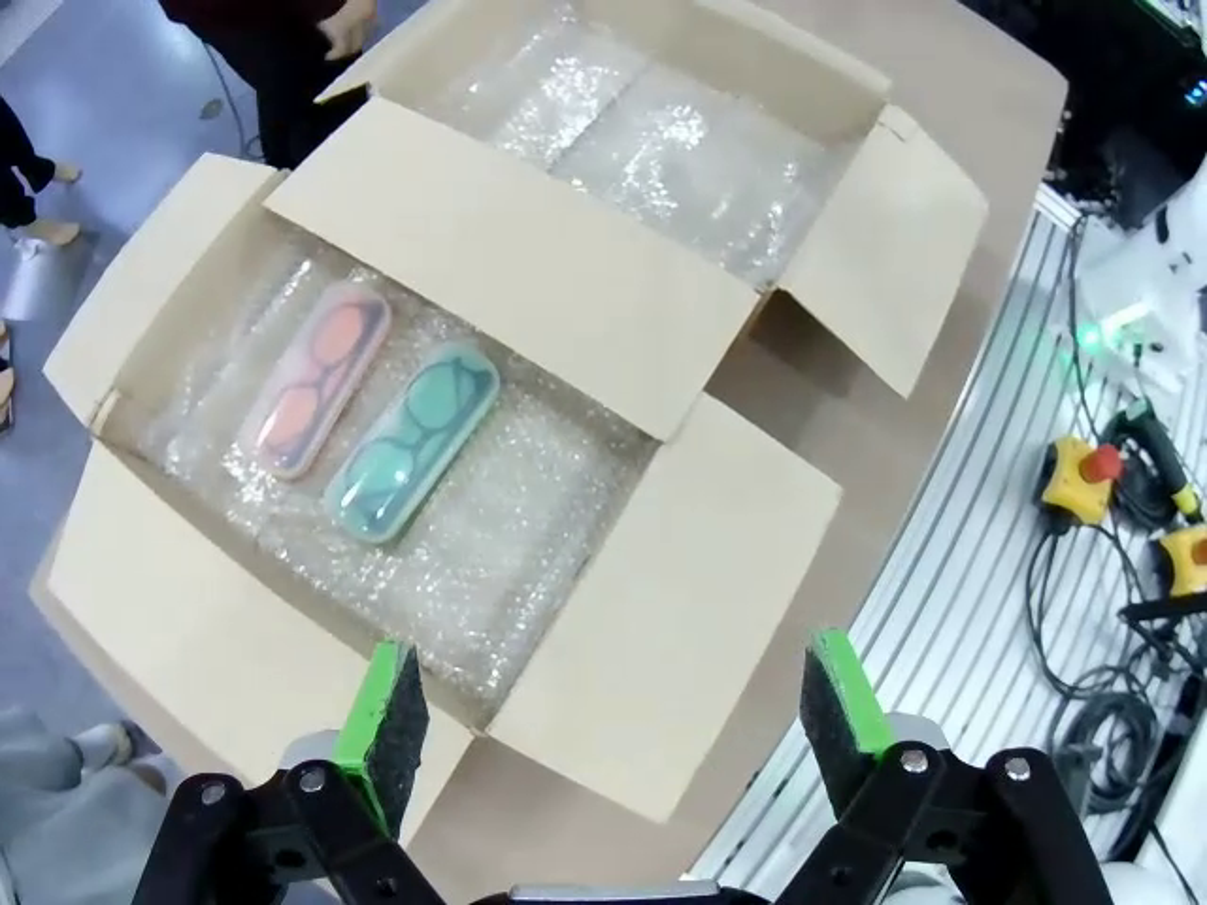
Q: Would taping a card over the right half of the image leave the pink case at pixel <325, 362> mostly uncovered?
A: yes
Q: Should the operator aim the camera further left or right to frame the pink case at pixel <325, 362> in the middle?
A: left
